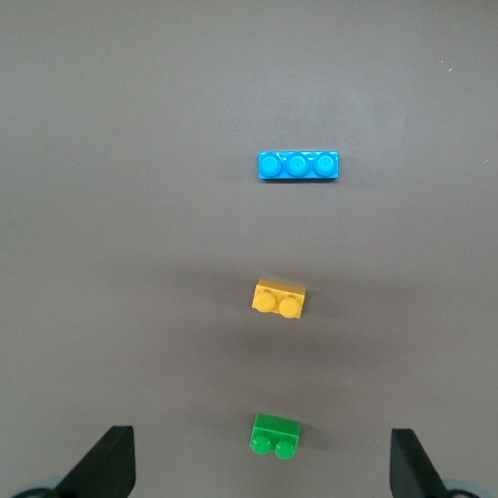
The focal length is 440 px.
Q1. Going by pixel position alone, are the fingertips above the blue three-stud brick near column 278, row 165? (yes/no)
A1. No.

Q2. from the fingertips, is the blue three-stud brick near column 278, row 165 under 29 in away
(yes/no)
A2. Yes.

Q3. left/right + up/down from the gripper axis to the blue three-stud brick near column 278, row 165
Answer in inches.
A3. left: 0.3; up: 6.2

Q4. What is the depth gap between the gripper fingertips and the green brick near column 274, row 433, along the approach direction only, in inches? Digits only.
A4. 15.8

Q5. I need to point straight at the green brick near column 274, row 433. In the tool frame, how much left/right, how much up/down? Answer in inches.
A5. left: 0.5; down: 7.4

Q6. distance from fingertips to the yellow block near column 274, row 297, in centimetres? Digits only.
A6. 37.8

